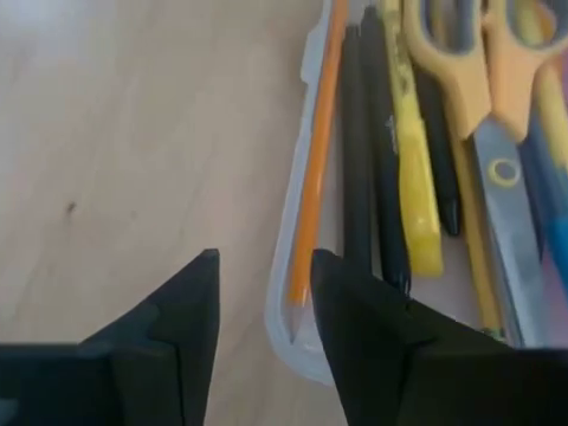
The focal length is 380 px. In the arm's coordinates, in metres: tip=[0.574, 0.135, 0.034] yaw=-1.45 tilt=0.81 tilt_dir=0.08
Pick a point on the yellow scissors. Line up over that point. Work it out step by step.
Yellow scissors: pixel (484, 69)
Going straight down, the gripper lands at: (258, 288)
Error right in the picture ≈ 0.086 m
Error up in the picture ≈ 0.080 m
Picture right, in the arm's axes = (cos(yaw), sin(yaw)) = (cos(-1.45), sin(-1.45)) = (0.121, -0.993)
Picture up, in the arm's axes = (-sin(yaw), cos(yaw)) = (0.993, 0.121)
Move = error right * picture right + error up * picture up = 0.086 * (0.121, -0.993) + 0.080 * (0.993, 0.121) = (0.090, -0.076) m
Goal = tip + move = (0.574, 0.135) + (0.090, -0.076) = (0.664, 0.059) m
Length of the move = sqrt(0.090^2 + (-0.076)^2) = 0.118 m
Already lined up (within 0.02 m)? 0.118 >= 0.02, so no
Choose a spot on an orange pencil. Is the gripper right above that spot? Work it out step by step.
Orange pencil: pixel (308, 218)
Going straight down, the gripper lands at: (258, 288)
Error right in the picture ≈ 0.017 m
Error up in the picture ≈ 0.023 m
Picture right, in the arm's axes = (cos(yaw), sin(yaw)) = (cos(-1.45), sin(-1.45)) = (0.121, -0.993)
Picture up, in the arm's axes = (-sin(yaw), cos(yaw)) = (0.993, 0.121)
Move = error right * picture right + error up * picture up = 0.017 * (0.121, -0.993) + 0.023 * (0.993, 0.121) = (0.025, -0.014) m
Goal = tip + move = (0.574, 0.135) + (0.025, -0.014) = (0.599, 0.121) m
Length of the move = sqrt(0.025^2 + (-0.014)^2) = 0.029 m
Lined up (within 0.02 m)? 0.029 >= 0.02, so no
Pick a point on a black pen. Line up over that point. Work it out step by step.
Black pen: pixel (395, 259)
Going straight down, the gripper lands at: (258, 288)
Error right in the picture ≈ 0.044 m
Error up in the picture ≈ 0.009 m
Picture right, in the arm's axes = (cos(yaw), sin(yaw)) = (cos(-1.45), sin(-1.45)) = (0.121, -0.993)
Picture up, in the arm's axes = (-sin(yaw), cos(yaw)) = (0.993, 0.121)
Move = error right * picture right + error up * picture up = 0.044 * (0.121, -0.993) + 0.009 * (0.993, 0.121) = (0.014, -0.043) m
Goal = tip + move = (0.574, 0.135) + (0.014, -0.043) = (0.588, 0.092) m
Length of the move = sqrt(0.014^2 + (-0.043)^2) = 0.045 m
Already lined up (within 0.02 m)? 0.045 >= 0.02, so no
